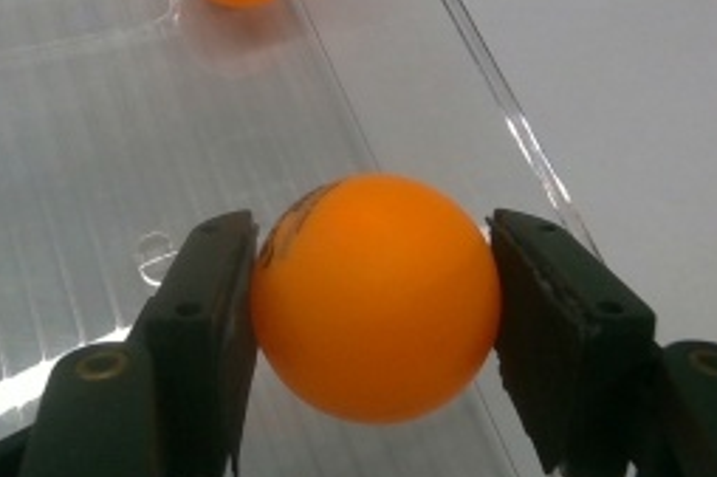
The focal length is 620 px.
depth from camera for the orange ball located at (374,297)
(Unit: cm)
8.2 cm
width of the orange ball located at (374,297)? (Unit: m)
0.036 m
